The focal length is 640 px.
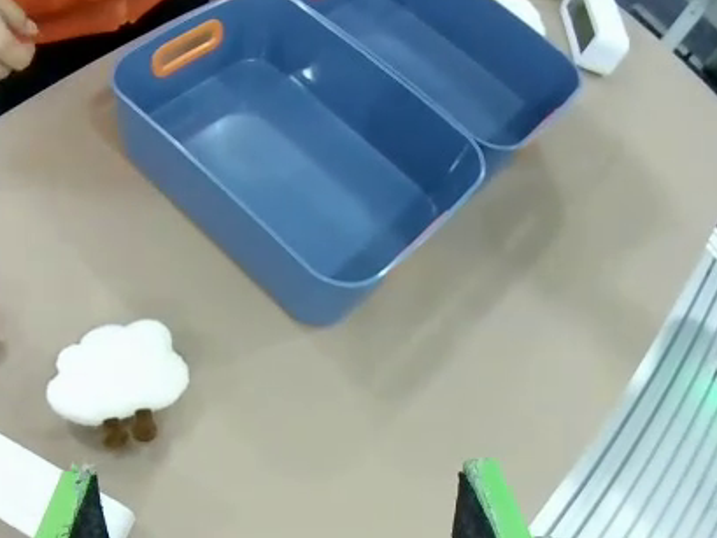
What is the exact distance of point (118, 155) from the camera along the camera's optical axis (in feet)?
1.785

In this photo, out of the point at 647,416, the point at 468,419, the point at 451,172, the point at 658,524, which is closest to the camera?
the point at 468,419

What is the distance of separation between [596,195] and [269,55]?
386 millimetres

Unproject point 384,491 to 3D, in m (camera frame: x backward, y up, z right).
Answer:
(-0.472, -0.171, 0.023)

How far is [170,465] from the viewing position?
43.8cm

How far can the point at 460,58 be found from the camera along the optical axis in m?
0.714

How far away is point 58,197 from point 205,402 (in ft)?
0.739

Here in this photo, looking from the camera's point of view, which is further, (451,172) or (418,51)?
(418,51)

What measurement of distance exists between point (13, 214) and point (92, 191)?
0.240 ft

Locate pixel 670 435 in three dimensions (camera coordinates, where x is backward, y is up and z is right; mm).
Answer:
(-743, -207, 411)

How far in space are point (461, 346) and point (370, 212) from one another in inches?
5.72

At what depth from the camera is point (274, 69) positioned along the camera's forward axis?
629 millimetres

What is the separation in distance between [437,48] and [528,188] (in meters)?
0.199

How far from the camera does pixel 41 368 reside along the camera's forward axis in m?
0.441

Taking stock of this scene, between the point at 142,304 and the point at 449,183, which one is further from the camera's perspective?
the point at 449,183

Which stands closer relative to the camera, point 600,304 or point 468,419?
point 468,419

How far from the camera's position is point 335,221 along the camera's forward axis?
0.566m

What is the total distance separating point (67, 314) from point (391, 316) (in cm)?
27.0

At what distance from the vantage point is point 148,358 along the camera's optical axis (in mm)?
427

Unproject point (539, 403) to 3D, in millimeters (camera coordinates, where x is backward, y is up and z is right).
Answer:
(-545, -117, 163)

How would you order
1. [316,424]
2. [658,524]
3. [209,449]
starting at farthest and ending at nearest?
[658,524] → [316,424] → [209,449]

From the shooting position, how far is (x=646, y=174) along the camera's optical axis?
2.388 feet

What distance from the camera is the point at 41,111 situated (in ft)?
1.789
